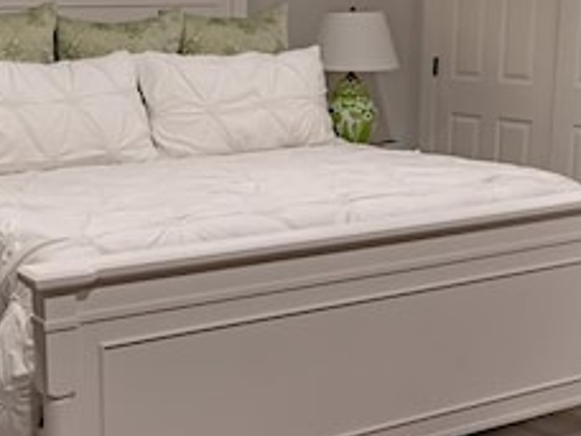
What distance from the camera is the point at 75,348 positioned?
83.6 inches

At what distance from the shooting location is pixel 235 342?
239cm

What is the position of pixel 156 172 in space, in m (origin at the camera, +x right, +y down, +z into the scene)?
(-0.41, -0.14, 3.18)

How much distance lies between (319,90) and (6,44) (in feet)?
3.82

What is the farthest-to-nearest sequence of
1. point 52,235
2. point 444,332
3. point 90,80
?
point 90,80 > point 444,332 > point 52,235

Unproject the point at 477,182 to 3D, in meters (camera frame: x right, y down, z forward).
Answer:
(0.51, -0.10, 3.06)

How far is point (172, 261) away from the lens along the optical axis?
87.1 inches

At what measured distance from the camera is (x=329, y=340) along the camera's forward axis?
2562 millimetres

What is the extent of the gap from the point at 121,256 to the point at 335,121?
260 centimetres

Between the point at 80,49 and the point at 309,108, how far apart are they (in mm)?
850

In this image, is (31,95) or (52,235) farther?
(31,95)

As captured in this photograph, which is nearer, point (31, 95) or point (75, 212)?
point (75, 212)

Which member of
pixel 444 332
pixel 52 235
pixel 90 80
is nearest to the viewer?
pixel 52 235

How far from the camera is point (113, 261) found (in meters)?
2.13

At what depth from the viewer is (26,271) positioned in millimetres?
2055

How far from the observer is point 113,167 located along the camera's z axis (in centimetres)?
327

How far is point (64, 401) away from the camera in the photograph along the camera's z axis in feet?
6.99

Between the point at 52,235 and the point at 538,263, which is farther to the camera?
the point at 538,263

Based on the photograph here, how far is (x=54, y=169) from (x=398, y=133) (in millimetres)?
2485

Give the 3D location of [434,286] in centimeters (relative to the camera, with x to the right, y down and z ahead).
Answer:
(35, 17, 273)

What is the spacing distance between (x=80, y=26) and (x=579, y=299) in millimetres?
1885

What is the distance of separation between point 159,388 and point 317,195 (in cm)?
76

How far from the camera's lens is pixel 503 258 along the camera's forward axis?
287cm
